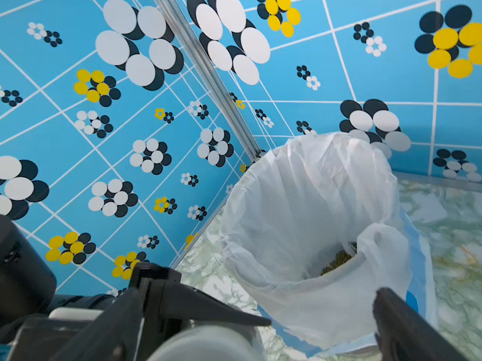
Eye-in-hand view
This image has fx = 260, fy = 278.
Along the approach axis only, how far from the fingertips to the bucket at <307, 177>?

About 32.3 centimeters

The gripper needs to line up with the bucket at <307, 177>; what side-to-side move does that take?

Right 9.4 centimeters

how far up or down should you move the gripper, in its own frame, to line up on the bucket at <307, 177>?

Down 14.3 centimeters

